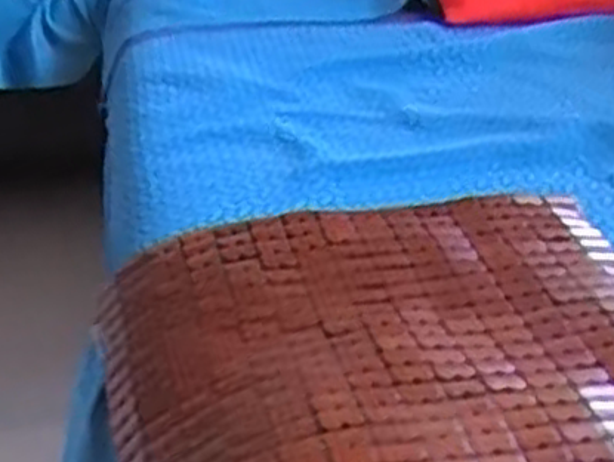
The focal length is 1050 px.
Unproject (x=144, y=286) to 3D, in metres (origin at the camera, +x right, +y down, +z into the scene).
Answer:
(-0.131, 0.044, 0.845)

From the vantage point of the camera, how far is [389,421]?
67.0 centimetres

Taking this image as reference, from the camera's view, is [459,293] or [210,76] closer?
[459,293]

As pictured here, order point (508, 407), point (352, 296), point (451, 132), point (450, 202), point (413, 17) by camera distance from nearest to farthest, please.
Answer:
1. point (508, 407)
2. point (352, 296)
3. point (450, 202)
4. point (451, 132)
5. point (413, 17)

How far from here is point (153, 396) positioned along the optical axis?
0.761m

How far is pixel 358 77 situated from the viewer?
1.179 metres

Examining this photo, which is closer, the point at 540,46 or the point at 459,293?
the point at 459,293

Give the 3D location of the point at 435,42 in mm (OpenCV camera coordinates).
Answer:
(157, -229, 1271)

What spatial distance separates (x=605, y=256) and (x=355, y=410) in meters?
0.298

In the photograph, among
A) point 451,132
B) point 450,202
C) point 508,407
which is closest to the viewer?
point 508,407

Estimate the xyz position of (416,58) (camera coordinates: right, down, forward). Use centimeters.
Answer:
(12.7, -19.9, 120.8)

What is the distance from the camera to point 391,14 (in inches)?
53.66

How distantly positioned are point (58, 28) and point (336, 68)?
583mm

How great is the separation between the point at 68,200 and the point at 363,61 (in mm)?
751

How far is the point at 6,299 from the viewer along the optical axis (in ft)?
5.544

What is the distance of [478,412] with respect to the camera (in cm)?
68.0

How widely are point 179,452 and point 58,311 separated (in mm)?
1014

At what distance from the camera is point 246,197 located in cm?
93.3

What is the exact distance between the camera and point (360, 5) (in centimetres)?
139.9

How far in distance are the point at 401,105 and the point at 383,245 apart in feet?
0.952

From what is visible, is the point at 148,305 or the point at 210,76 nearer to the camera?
the point at 148,305

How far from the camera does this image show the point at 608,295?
0.811 meters

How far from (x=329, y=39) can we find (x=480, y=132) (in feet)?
1.035
